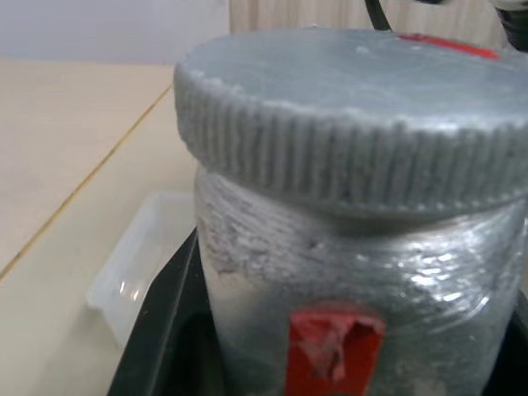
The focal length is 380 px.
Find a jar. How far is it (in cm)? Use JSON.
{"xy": [374, 161], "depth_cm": 4.8}
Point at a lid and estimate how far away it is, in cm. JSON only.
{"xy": [360, 121], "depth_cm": 4.6}
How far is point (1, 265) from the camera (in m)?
0.252
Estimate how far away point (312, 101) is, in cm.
4.9
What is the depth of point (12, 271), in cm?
24.9
